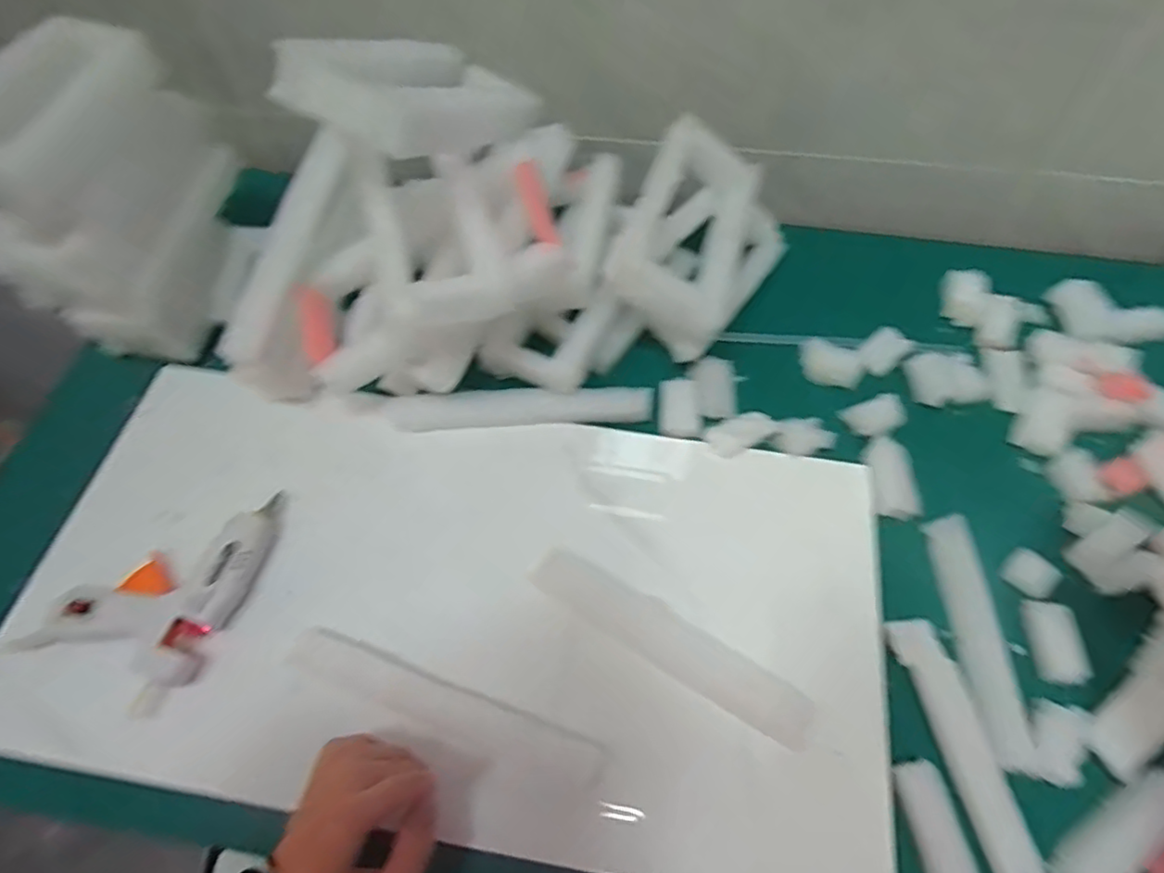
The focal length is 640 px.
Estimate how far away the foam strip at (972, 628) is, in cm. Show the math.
Edges: (943, 516), (1016, 769)
Real size ≈ 17.8 cm
Size in pixels = √((1016 - 943)² + (769 - 516)²) = 263 px
Depth = focal length · real size / size in pixels = 640 · 17.8 / 263 = 43.3 cm
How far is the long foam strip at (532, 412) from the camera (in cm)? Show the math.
Edges: (380, 414), (653, 402)
Real size ≈ 21.8 cm
Size in pixels = √((653 - 380)² + (414 - 402)²) = 273 px
Depth = focal length · real size / size in pixels = 640 · 21.8 / 273 = 51.1 cm
